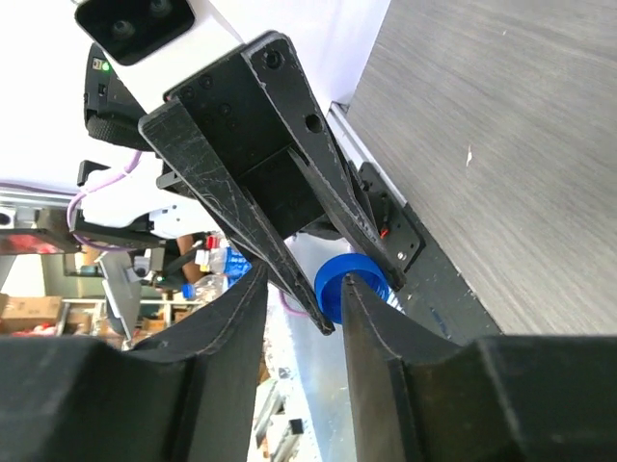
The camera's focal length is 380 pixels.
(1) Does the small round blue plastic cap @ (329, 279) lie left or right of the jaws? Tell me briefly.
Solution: Going by the photo, right.
